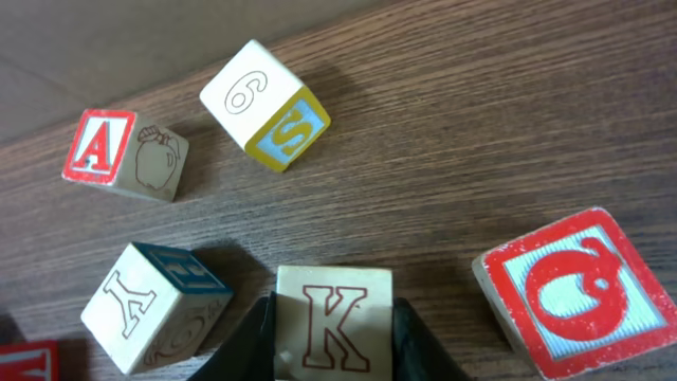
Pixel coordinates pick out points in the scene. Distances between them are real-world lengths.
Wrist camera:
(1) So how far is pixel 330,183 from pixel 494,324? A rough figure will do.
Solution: 3 inches
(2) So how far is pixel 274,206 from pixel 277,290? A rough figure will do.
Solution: 2 inches
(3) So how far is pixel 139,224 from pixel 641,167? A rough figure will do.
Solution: 8 inches
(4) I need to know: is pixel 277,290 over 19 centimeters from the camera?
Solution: no
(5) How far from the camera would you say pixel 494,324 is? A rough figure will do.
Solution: 4 inches
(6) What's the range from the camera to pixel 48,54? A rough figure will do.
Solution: 6 inches
